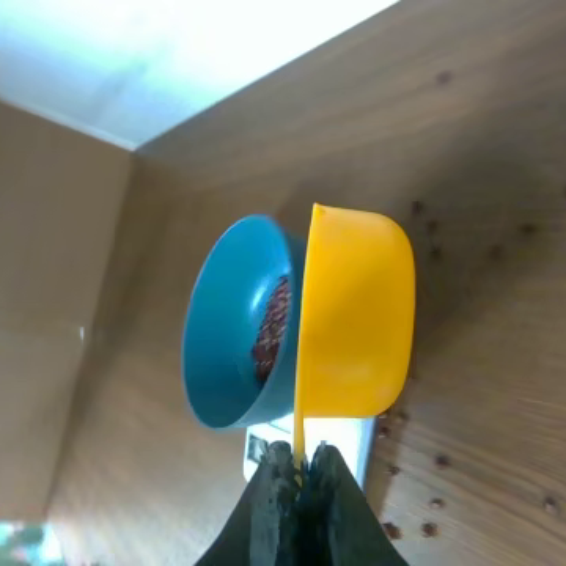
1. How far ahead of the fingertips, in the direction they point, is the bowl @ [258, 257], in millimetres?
349 millimetres or so.
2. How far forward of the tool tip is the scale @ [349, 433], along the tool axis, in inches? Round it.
The scale @ [349, 433] is 9 inches ahead.
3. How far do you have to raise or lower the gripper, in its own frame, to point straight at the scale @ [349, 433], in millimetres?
You'd move 191 millimetres down.
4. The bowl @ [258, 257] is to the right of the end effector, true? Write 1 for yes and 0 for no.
0
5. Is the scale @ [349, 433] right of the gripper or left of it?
The scale @ [349, 433]? right.
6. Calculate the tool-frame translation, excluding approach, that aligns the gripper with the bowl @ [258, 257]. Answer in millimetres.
The gripper should go 49 millimetres left and 96 millimetres down.
